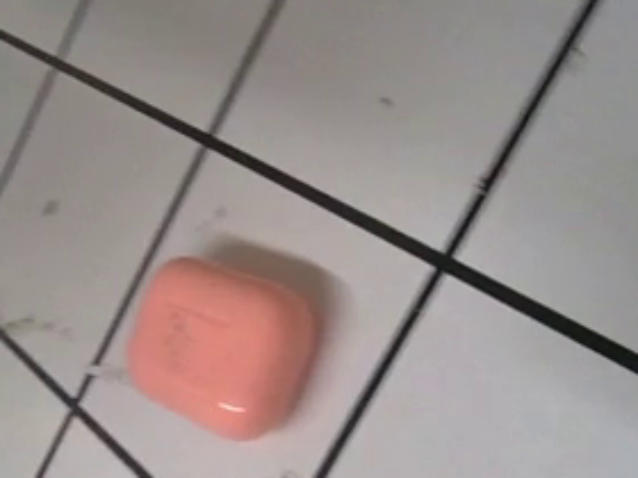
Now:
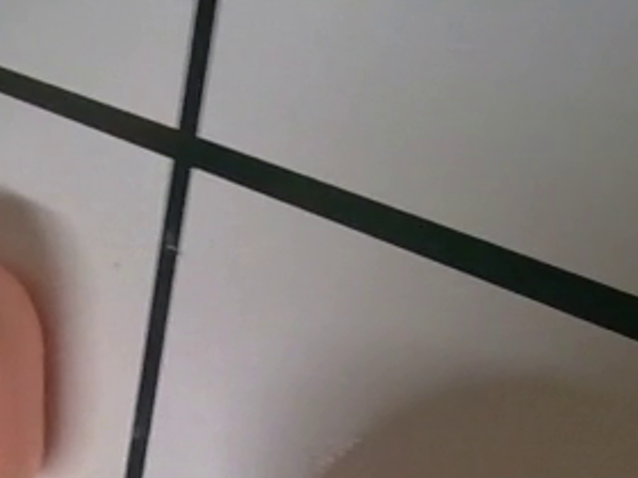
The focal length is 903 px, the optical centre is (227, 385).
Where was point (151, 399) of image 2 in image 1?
[373, 392]
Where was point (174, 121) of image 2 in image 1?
[440, 248]
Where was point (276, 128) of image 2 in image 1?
[502, 264]
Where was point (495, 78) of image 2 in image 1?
[622, 264]
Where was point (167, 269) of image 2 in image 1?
[410, 323]
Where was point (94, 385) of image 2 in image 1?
[333, 381]
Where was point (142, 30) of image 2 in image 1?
[436, 201]
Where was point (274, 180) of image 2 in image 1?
[492, 289]
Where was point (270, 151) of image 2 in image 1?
[494, 274]
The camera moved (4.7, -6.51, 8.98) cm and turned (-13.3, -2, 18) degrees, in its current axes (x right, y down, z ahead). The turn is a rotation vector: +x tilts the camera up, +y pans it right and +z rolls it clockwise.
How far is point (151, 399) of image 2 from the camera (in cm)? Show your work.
Match in image 1: (373, 392)
Lens distortion: small
With the camera's turn undone = (373, 392) rotated by (13.3, 2, -18) degrees = (372, 129)
Shift in y = 129 - 399 = -270 px
Pixels from centre = 129 - 385 = -256 px
Depth = (focal length * move down - pixels from centre * move ahead) / shift = (903 * (-6.51) - (-256) * 8.98) / (-270) = (-5878.53 - (-2298.88)) / (-270) = -3579.65 / (-270) = 13.3 cm
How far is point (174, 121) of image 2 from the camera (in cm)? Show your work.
Match in image 1: (440, 248)
Lens distortion: small
With the camera's turn undone = (440, 248) rotated by (13.3, 2, -18) degrees = (398, -49)
Shift in x = 398 - 174 = 224 px
Pixels from centre = 398 - 227 = 171 px
Depth = (focal length * move right - pixels from centre * move ahead) / shift = (903 * 4.7 - 171 * 8.98) / 224 = (4244.1 - 1535.58) / 224 = 2708.52 / 224 = 12.1 cm
